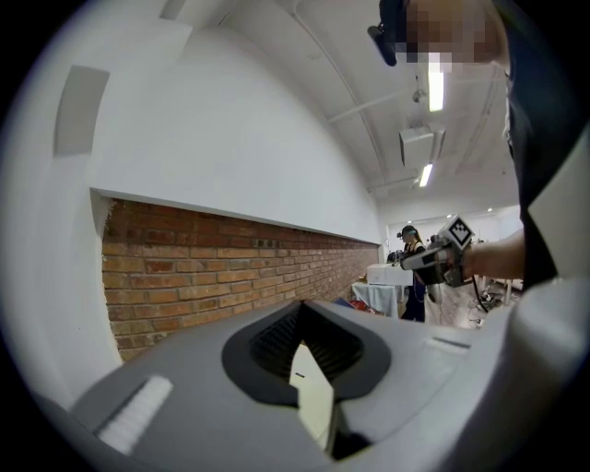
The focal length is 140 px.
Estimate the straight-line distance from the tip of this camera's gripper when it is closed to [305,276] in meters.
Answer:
1.028

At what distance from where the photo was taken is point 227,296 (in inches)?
23.48

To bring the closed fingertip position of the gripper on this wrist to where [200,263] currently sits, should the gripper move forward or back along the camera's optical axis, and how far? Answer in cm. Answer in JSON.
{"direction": "forward", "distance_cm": 41.8}

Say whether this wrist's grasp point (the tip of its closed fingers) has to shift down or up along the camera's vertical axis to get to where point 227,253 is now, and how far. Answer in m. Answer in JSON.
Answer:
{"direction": "down", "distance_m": 0.044}

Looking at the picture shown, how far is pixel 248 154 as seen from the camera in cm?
60.2

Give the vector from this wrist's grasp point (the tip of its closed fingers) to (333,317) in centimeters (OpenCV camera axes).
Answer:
(1.5, 0.1, -3.1)

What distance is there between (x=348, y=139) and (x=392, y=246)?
4.239m

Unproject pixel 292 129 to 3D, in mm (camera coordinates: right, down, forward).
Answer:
(-35, -808, 932)

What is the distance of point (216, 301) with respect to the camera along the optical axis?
549mm

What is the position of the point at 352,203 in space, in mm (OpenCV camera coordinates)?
(802, -434, 1909)

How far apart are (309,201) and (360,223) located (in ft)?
5.035

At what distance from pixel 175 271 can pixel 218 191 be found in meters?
0.370

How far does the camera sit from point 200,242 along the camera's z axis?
54.0 centimetres

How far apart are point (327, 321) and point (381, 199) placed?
18.253 ft

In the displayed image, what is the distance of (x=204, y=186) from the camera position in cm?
43.7

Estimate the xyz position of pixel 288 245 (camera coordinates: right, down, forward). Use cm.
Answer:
(-6.5, 8.9, 97.8)

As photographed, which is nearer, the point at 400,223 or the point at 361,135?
the point at 361,135

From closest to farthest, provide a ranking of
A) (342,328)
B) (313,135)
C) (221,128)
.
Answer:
(342,328) → (221,128) → (313,135)

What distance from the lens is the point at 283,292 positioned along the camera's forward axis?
883 millimetres

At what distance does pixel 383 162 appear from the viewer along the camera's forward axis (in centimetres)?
290.1

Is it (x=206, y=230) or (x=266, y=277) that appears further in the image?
(x=266, y=277)

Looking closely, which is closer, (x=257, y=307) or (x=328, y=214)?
(x=257, y=307)

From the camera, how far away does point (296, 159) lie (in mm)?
917

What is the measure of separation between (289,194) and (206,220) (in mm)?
473

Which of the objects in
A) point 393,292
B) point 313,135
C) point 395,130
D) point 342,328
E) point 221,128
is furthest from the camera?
point 395,130

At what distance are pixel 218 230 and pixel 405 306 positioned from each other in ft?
11.668

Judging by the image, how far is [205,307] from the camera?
19.90 inches
